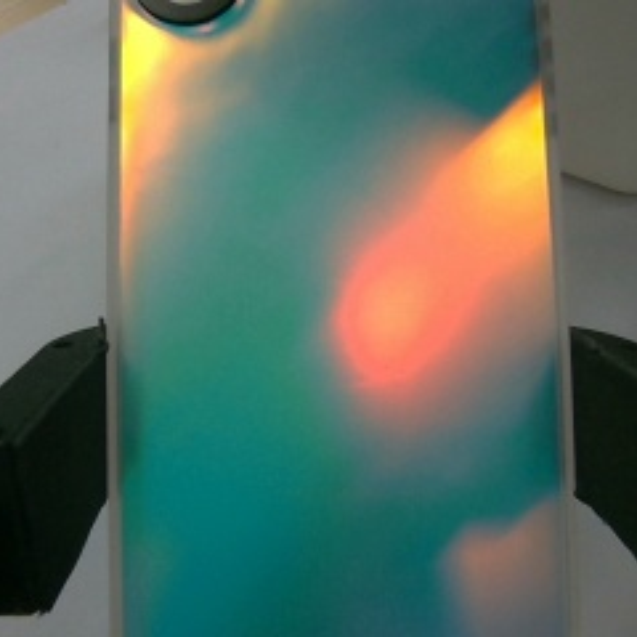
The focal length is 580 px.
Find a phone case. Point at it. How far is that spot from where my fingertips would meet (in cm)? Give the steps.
Where the fingertips would meet: at (338, 357), depth ≈ 11.4 cm
Phone case: at (338, 473), depth ≈ 8.5 cm
Ahead = object depth - fingertip depth = 8.5 - 11.4 = -2.9 cm
Right of the fingertips ≈ -0.2 cm
Down from the fingertips ≈ 1.5 cm
Total distance = √(ahead² + right² + down²) = √((-2.9)² + (-0.2)² + 1.5²) = 3.3 cm
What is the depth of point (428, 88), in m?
0.09
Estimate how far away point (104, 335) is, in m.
0.09
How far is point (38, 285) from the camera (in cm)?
22.8
